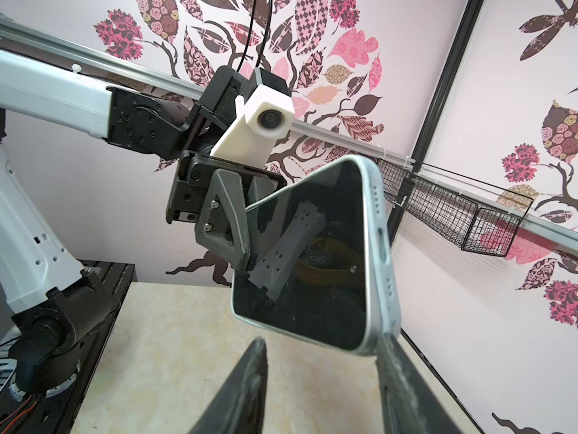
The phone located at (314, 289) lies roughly 1.2 in from the fingertips.
